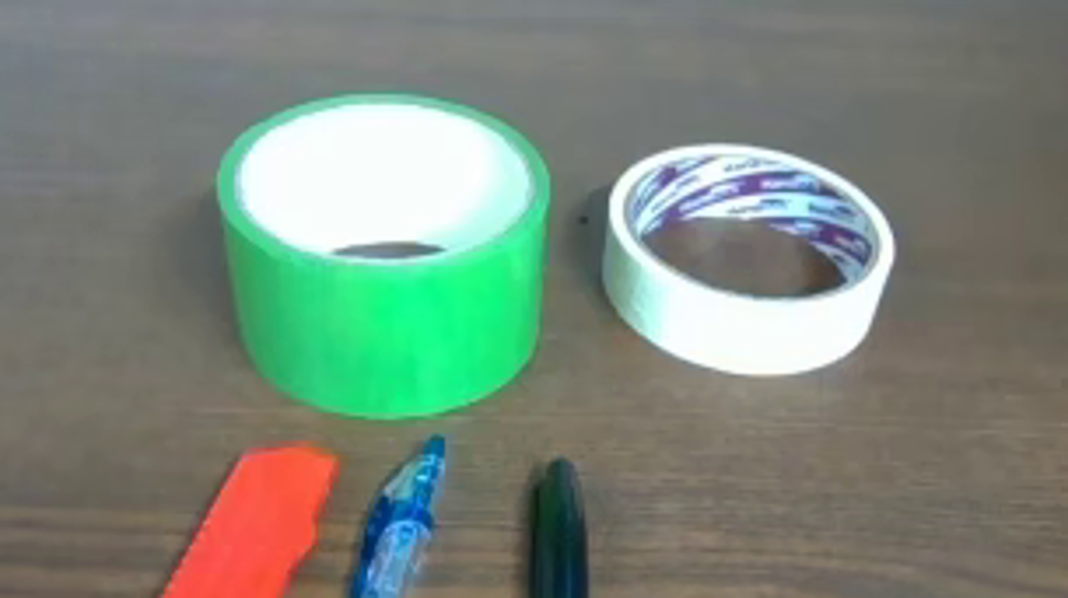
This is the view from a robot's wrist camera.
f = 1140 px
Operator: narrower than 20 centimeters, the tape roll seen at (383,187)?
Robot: Yep
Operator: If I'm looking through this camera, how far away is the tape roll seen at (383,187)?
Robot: 0.358 meters
